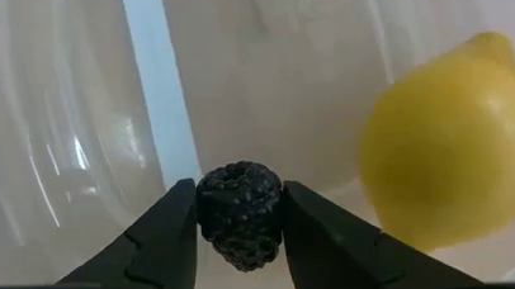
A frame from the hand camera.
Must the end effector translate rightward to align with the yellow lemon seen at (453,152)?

yep

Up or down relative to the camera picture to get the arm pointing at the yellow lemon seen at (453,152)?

up

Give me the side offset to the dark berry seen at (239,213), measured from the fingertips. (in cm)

0.4 centimetres left

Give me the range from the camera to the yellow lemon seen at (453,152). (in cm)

approximately 9.5 centimetres

